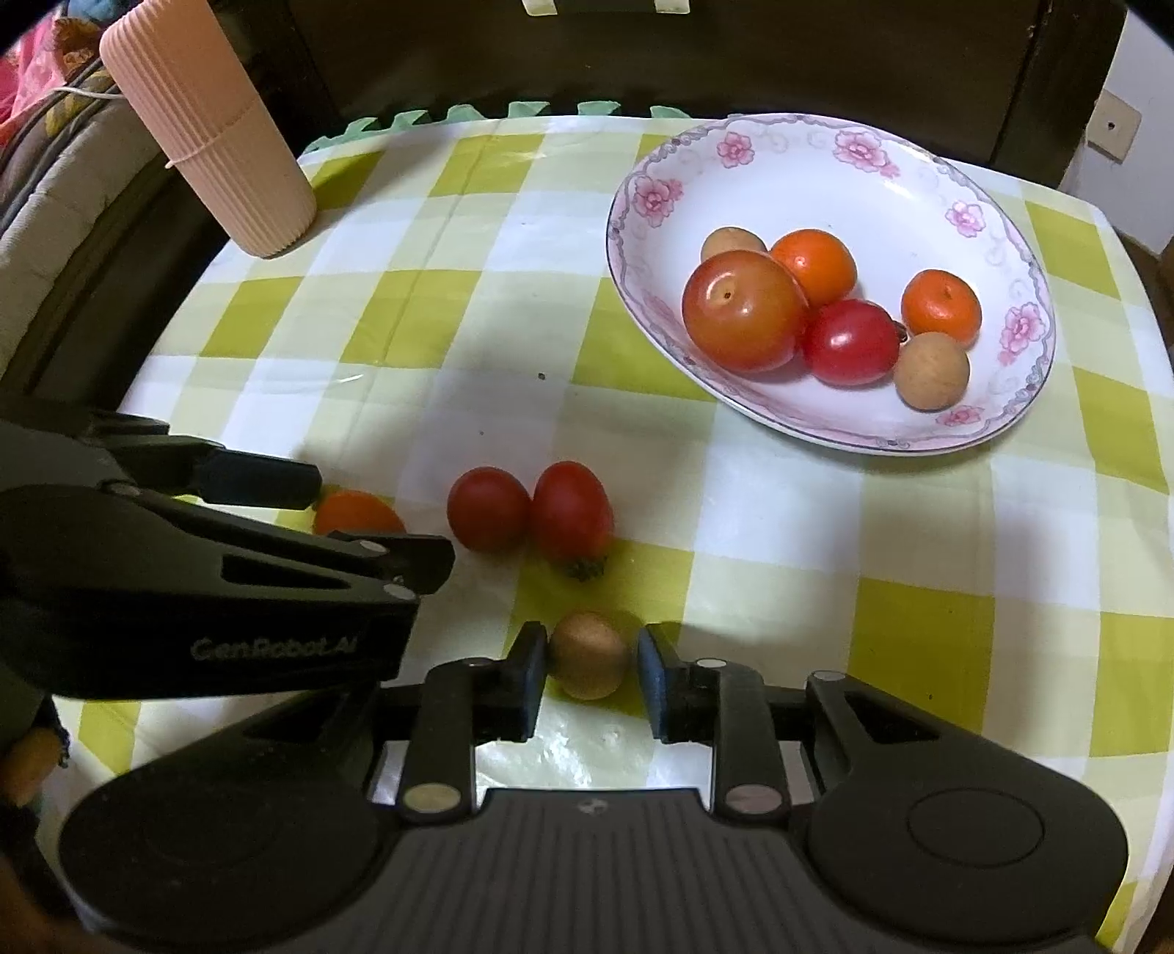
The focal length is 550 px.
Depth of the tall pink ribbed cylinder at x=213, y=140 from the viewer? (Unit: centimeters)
17.5 centimeters
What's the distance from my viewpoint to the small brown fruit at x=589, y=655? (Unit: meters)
0.135 meters
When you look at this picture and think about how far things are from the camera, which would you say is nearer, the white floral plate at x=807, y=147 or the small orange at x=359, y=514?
the small orange
